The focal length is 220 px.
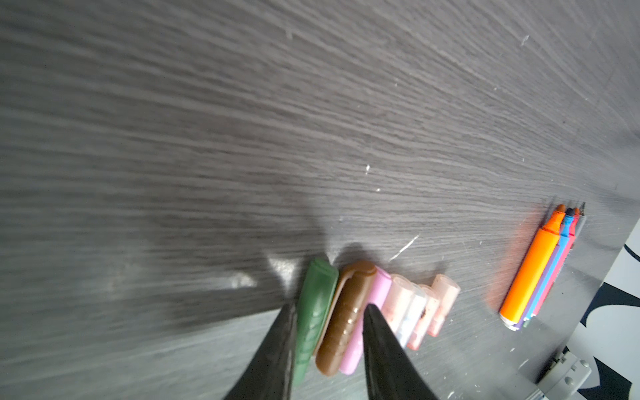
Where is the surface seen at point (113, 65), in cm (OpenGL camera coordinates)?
(-5.2, 2.9, -5.4)

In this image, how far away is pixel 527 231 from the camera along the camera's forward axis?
20.7 centimetres

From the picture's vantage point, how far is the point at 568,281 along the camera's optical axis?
0.347 m

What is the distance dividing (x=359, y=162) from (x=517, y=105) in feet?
0.377

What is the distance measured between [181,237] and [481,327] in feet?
0.936

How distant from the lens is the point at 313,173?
0.287 ft

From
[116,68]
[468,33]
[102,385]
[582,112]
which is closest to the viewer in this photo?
[116,68]

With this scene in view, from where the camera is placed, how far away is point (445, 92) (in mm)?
106

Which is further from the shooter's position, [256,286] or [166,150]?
[256,286]

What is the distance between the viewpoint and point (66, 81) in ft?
0.170

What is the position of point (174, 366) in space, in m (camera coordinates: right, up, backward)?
(-0.059, -0.063, -0.086)

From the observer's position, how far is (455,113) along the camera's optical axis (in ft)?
0.373

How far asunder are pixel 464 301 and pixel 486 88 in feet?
0.526

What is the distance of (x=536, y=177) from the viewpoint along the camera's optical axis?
0.179 meters

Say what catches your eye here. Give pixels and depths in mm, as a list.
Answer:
- green cap (315, 312): 95 mm
- pink cap (377, 283): 110 mm

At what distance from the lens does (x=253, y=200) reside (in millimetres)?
80

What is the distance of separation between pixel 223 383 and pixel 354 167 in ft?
0.350
